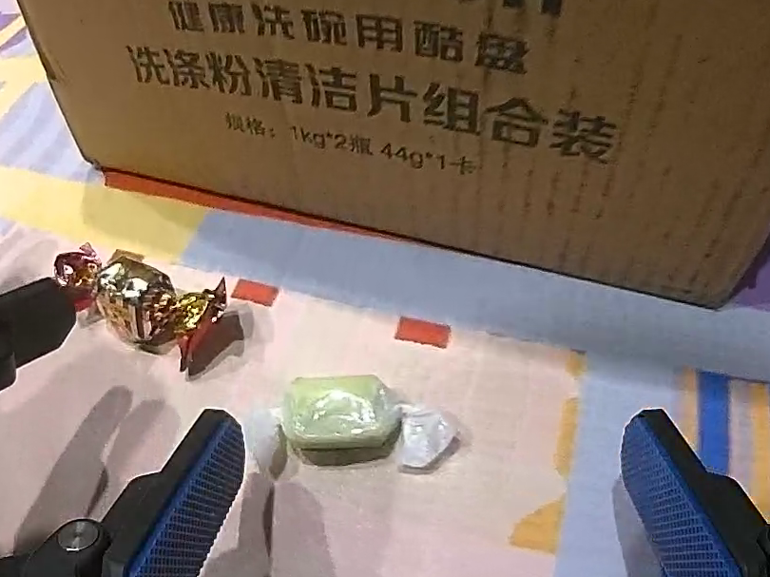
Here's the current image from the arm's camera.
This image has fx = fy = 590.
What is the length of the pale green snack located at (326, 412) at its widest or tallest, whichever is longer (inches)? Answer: 1.1 in.
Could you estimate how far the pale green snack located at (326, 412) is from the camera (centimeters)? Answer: 13.2 cm.
